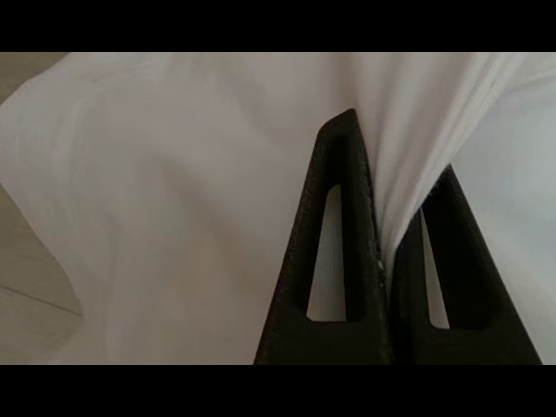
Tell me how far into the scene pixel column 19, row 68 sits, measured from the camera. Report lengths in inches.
34.0 in.
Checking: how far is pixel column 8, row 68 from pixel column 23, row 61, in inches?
0.9 in.
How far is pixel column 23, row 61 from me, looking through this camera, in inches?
34.1 in.
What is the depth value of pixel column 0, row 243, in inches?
30.0 in.
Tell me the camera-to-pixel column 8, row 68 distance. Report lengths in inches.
33.8 in.
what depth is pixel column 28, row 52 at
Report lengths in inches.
34.4 in.
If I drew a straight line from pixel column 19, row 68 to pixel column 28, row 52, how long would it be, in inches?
1.1 in.
